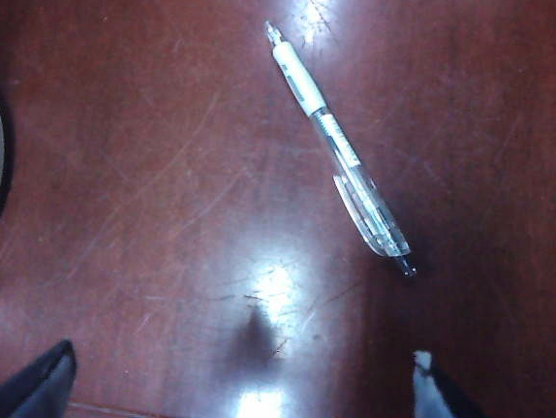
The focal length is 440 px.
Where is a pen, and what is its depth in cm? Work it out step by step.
Location: (368, 209)
Edge pixels: (265, 25), (404, 274)
Apparent size = √((404 − 265)² + (274 − 25)²) = 285 px
Real size ≈ 14.2 cm
Depth = focal length × real size ÷ apparent size = 440 × 14.2 ÷ 285 = 21.9 cm
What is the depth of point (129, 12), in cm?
24.5
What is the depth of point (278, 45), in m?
0.222
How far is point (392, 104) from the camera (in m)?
0.211
